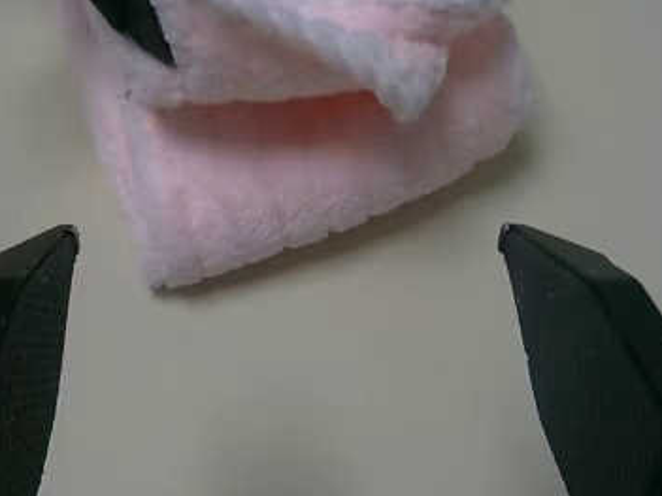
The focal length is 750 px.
Input: Tell me the distance from the viewpoint to the towel at (x=315, y=115). [inches] Round it.
Output: 10
Input: Tell me the distance from the viewpoint to the spot at pixel (x=240, y=136). [inches] Round it.
Output: 10
Input: Tell me the distance from the viewpoint to the spot at pixel (x=6, y=272). [inches] Round it.
Output: 4
Input: Tell me the distance from the viewpoint to the spot at pixel (x=483, y=129). [inches] Round it.
Output: 10
Input: Tell me the distance from the viewpoint to the spot at pixel (x=657, y=278). [inches] Round it.
Output: 11
Input: Tell me the distance from the viewpoint to the spot at pixel (x=649, y=436). [inches] Round it.
Output: 3
Input: I'd like the distance from the camera to the spot at pixel (x=542, y=89). [inches] Round it.
Output: 12
Input: Estimate how far from the lens the spot at pixel (x=4, y=387) is. [inches] Round it.
Output: 3
